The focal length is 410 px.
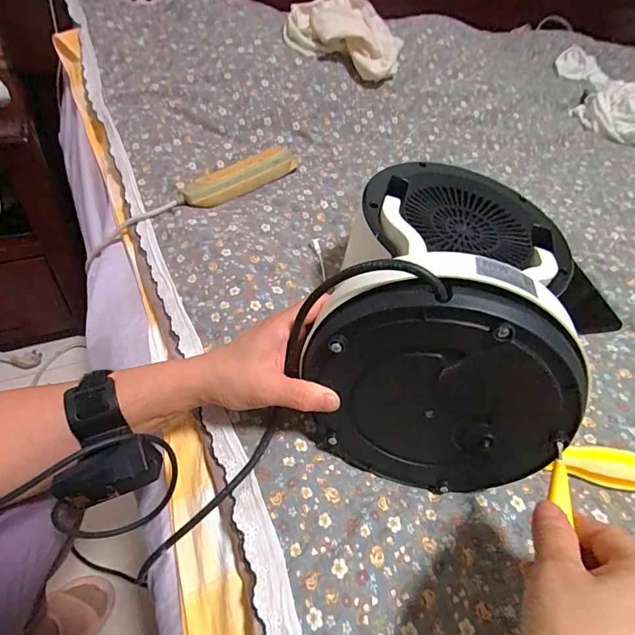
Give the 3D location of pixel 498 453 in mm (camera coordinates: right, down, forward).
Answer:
(136, 103, 300)

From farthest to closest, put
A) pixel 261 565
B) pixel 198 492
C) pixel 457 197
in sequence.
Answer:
1. pixel 457 197
2. pixel 198 492
3. pixel 261 565

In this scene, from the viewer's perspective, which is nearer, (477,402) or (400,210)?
(477,402)

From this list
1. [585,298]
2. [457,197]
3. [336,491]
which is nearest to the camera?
[336,491]

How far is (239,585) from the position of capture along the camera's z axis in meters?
0.313

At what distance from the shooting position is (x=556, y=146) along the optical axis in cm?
84.2

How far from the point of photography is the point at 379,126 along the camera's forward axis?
76.3 centimetres

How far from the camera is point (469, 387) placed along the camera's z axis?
0.268m

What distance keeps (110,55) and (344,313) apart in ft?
2.494

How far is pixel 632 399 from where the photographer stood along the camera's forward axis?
423 mm

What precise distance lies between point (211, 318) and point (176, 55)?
0.572m

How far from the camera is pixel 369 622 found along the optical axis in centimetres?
26.8

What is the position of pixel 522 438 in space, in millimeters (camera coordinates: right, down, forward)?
(145, 87, 285)

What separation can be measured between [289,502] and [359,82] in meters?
0.732

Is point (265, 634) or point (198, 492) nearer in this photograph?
point (265, 634)

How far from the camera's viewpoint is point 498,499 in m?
0.334

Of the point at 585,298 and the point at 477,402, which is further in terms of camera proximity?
the point at 585,298

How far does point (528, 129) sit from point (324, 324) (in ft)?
2.529

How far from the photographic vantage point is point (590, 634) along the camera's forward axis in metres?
0.166

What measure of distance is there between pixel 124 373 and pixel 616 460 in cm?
42.3

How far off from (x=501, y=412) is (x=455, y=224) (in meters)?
0.207

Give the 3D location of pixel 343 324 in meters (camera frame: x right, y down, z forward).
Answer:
(0.017, 0.006, 0.271)

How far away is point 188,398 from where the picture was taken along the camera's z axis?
324mm
